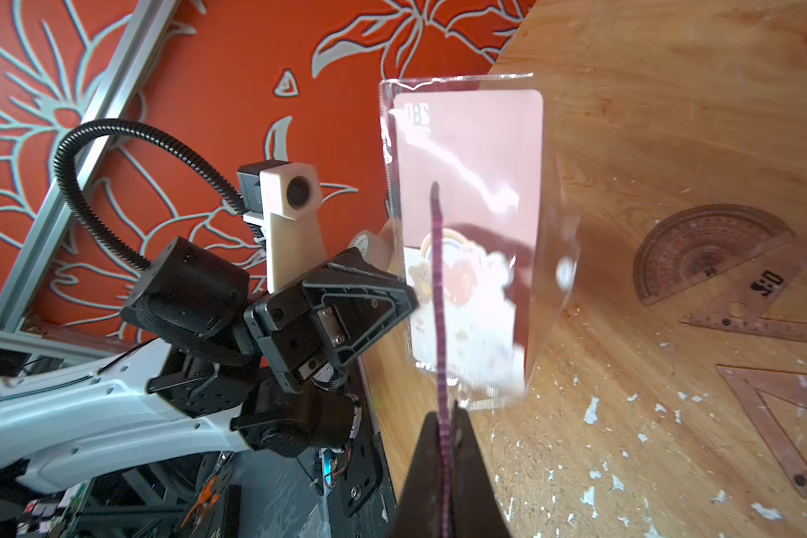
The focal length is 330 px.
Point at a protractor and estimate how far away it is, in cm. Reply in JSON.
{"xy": [704, 249], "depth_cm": 25.1}
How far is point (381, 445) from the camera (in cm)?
41.2
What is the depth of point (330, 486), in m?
0.441
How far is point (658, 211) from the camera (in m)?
0.288
